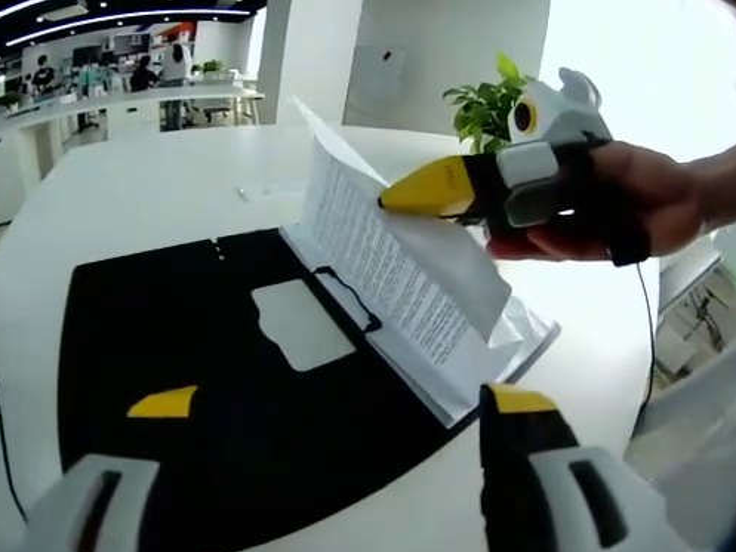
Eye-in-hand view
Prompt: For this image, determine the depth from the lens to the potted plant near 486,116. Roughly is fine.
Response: 74 centimetres

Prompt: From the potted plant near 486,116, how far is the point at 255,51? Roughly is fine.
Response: 640 centimetres

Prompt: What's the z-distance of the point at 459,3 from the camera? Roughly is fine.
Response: 203 centimetres

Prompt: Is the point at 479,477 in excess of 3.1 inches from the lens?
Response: Yes

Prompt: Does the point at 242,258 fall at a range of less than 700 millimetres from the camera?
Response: Yes

